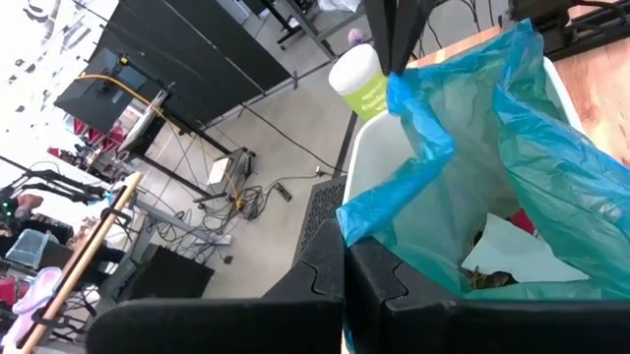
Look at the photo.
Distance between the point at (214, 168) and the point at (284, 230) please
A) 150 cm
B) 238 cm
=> A) 150 cm
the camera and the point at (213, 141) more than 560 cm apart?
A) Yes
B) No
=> B) No
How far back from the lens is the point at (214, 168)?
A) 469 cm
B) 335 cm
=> B) 335 cm
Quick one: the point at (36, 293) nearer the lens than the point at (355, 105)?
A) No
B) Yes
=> A) No
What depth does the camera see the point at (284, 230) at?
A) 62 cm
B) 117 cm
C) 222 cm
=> C) 222 cm
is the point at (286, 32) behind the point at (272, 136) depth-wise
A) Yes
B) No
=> A) Yes
